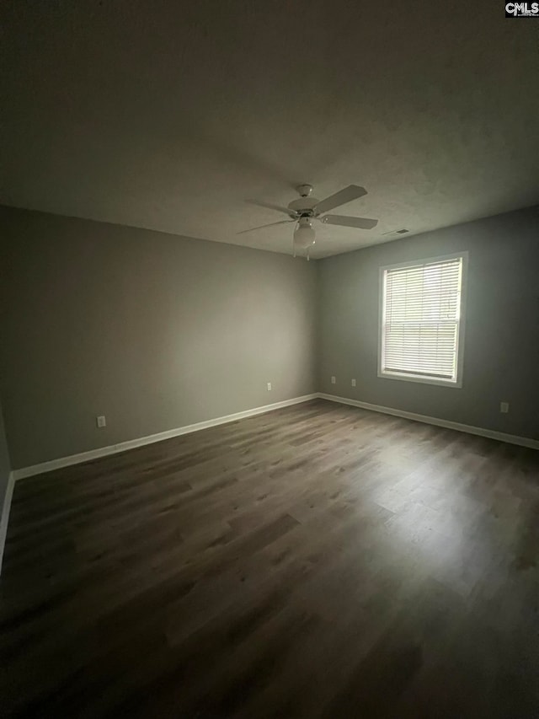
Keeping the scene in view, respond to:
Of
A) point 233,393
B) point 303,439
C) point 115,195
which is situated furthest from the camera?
point 233,393

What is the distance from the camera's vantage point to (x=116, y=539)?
76.0 inches

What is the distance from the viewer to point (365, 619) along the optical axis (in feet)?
4.49

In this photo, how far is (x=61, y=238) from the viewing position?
9.29 ft

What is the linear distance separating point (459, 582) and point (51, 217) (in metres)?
4.30

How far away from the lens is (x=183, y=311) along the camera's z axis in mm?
3680

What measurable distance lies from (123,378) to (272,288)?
259 centimetres

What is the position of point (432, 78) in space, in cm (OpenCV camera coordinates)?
(79, -136, 137)

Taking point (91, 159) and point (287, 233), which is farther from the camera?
point (287, 233)

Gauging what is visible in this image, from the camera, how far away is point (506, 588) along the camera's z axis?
1.51 metres

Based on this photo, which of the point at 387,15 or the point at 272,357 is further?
the point at 272,357

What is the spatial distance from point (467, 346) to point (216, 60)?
375 centimetres

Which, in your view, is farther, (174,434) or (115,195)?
(174,434)

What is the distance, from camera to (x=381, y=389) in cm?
452

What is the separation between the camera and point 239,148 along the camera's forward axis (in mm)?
1875

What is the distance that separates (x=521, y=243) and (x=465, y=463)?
8.07ft

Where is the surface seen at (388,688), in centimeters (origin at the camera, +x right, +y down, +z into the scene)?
(46, 128, 110)

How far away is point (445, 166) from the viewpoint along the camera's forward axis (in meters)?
2.15

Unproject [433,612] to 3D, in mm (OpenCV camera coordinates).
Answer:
(810, 1249, 1398)

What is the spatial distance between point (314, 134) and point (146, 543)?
112 inches

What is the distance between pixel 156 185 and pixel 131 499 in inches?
103

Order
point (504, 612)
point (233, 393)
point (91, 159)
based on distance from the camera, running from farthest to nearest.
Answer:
point (233, 393)
point (91, 159)
point (504, 612)

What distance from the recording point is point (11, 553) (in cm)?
183
